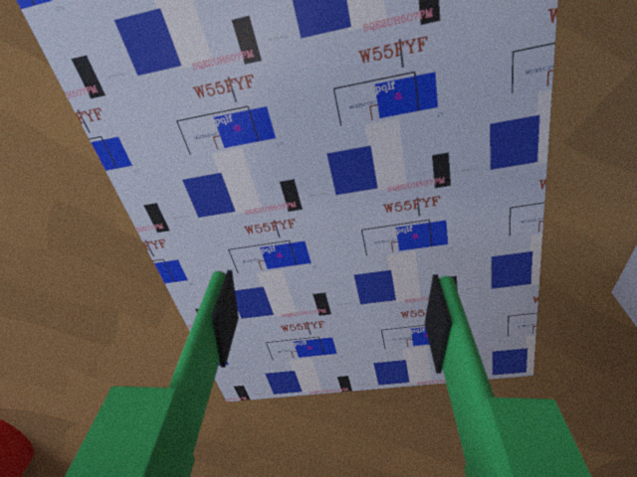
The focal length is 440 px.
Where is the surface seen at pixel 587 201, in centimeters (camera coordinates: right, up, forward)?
(13.0, 1.8, 21.5)

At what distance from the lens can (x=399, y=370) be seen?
11.46 inches

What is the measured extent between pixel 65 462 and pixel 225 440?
15.4 cm

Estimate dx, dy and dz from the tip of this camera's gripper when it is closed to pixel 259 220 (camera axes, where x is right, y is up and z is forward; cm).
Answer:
(-3.6, 3.0, 7.7)

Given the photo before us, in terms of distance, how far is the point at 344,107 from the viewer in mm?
197

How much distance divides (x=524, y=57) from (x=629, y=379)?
8.81 inches

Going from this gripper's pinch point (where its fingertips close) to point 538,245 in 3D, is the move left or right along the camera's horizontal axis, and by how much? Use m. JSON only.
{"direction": "right", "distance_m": 0.110}

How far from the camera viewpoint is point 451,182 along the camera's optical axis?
214 mm

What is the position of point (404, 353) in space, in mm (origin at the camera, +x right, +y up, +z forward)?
(55, -73, 282)

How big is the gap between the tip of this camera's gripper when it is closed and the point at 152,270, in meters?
0.143

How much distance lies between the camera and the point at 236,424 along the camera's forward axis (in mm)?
337

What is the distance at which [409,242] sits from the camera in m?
0.235

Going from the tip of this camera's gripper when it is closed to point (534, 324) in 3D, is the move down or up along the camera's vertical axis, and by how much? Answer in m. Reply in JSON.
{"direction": "down", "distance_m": 0.030}

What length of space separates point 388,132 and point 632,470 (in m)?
0.334

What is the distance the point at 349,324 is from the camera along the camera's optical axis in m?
0.271

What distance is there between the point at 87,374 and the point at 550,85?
0.333m

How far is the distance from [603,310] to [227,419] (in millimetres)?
263

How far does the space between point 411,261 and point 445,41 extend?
4.39 inches

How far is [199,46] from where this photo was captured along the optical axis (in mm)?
187

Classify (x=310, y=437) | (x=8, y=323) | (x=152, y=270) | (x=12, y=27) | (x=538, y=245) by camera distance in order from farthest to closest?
(x=310, y=437)
(x=8, y=323)
(x=152, y=270)
(x=538, y=245)
(x=12, y=27)

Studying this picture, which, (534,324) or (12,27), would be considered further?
(534,324)

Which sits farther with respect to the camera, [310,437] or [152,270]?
[310,437]

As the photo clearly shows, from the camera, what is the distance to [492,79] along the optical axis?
187 mm

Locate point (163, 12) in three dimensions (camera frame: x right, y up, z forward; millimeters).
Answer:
(-63, 92, 180)

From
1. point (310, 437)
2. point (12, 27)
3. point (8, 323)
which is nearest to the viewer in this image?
point (12, 27)

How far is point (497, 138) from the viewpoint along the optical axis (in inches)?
7.89
